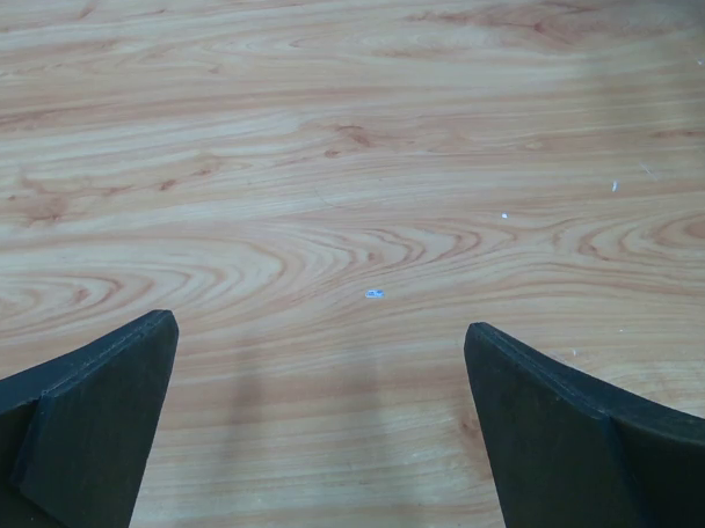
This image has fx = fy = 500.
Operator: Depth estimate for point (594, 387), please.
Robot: 3.8 inches
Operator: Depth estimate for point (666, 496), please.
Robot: 2.5 inches
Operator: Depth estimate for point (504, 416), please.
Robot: 4.7 inches
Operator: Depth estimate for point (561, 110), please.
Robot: 12.1 inches
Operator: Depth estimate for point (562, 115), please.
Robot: 12.0 inches
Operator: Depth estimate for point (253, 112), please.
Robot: 12.2 inches
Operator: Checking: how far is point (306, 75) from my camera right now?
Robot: 12.9 inches
